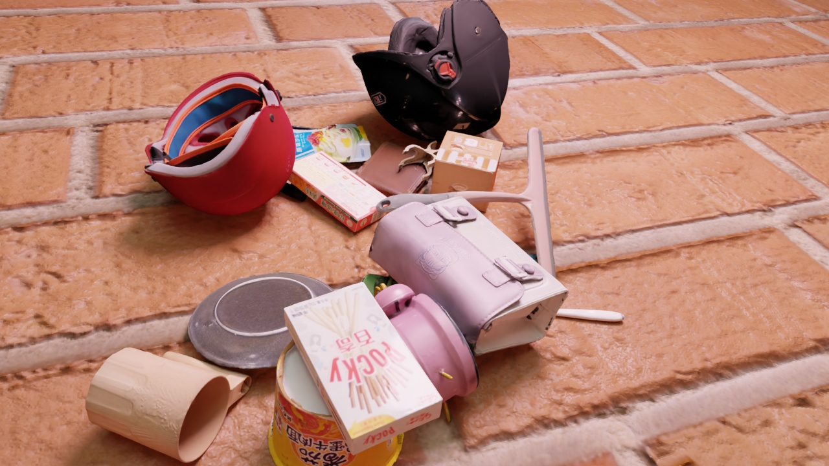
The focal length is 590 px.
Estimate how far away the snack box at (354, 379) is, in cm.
53.2
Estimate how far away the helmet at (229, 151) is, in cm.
85.9
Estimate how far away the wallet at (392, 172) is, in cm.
96.0
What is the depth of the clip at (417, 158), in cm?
95.1
